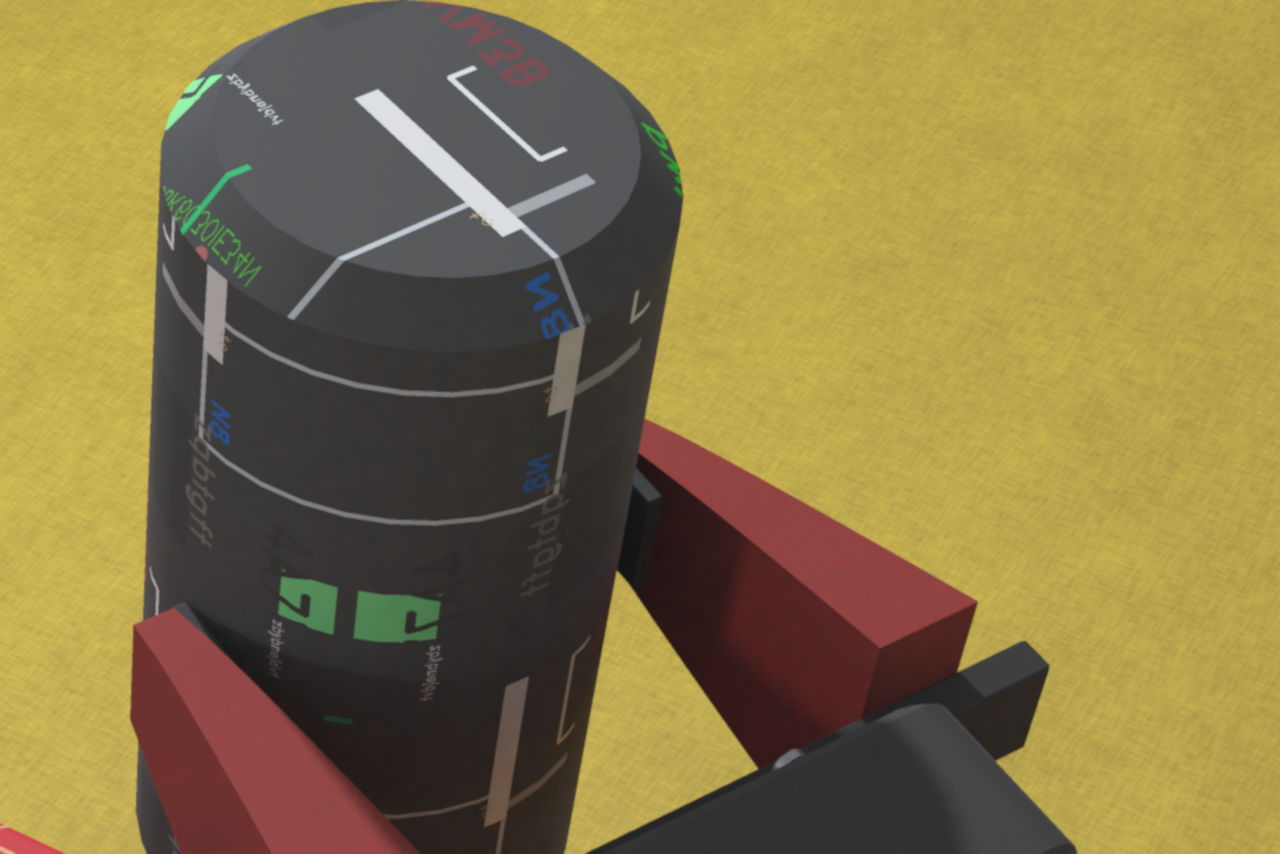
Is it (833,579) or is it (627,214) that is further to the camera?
(833,579)

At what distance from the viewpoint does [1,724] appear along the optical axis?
6.249 feet

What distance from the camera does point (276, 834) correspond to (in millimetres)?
392

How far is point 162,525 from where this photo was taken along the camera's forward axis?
16.90 inches

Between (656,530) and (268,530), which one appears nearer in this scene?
(268,530)

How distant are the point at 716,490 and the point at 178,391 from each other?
0.258ft

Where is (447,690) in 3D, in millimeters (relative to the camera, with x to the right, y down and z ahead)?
(-25, 34, 426)

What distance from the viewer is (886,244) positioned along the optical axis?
2.138 meters

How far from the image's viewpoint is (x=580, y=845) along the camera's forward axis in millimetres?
1824

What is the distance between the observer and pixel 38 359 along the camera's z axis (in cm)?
210.8

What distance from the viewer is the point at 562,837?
1.568ft

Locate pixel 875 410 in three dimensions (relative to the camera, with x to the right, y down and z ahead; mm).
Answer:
(144, -10, 2037)

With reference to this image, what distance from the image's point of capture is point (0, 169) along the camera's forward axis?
2235mm

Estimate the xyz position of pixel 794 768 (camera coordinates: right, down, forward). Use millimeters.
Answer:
(19, 42, 410)

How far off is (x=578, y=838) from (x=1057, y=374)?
1.467 ft

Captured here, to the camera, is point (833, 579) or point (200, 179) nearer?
point (200, 179)

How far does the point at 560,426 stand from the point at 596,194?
28mm

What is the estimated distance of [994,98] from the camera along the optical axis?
223.0 cm

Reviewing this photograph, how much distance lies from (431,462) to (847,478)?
1.612 m

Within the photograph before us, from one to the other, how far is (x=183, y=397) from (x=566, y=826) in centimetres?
10.4

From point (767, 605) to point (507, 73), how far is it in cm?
8.1
